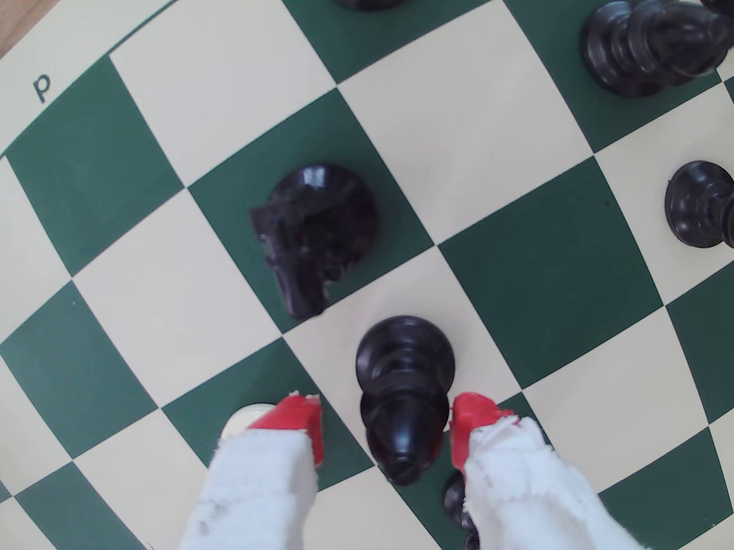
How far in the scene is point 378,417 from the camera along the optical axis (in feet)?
0.342

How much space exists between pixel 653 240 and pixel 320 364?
7.7 cm

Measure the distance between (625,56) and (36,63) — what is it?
0.419ft

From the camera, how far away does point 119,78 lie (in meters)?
0.120

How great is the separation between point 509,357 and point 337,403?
39mm

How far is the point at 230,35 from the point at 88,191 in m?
0.047

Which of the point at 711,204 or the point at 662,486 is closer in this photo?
the point at 711,204

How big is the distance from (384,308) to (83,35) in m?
0.092

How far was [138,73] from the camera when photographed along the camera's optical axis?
0.392 ft

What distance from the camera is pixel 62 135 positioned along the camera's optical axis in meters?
0.124

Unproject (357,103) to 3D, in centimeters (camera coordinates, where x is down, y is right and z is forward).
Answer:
(-3.4, -0.2, 11.9)

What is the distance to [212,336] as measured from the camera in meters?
0.134

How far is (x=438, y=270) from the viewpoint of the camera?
5.00 inches

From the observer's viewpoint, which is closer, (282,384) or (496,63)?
(496,63)

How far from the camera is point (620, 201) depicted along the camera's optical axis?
0.121 metres

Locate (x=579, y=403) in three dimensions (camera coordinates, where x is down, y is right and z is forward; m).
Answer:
(0.029, 0.048, 0.133)

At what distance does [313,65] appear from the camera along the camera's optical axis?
11.8cm

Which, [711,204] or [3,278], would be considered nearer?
[711,204]

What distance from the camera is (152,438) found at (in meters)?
0.142

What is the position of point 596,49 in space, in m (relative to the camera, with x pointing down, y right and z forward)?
(-0.044, 0.044, 0.108)

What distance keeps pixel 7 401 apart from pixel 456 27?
148mm
